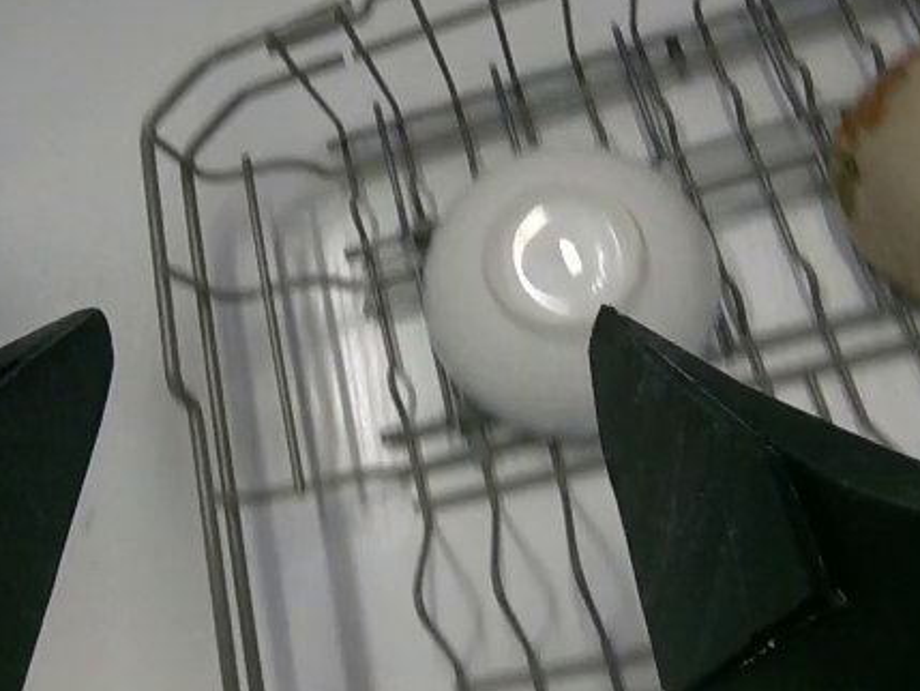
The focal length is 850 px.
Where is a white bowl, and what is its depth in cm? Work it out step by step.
Location: (558, 234)
Edge pixels: (451, 374), (676, 191)
Span in the image = sqrt((676 - 451)**2 + (374 - 191)**2) = 290 px
Real span ~ 10.9 cm
Depth = focal length * real span / span in the image = 850 * 10.9 / 290 = 31.9 cm
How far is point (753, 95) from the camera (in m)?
0.372
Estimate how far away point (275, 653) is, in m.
0.351
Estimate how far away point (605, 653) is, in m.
0.317
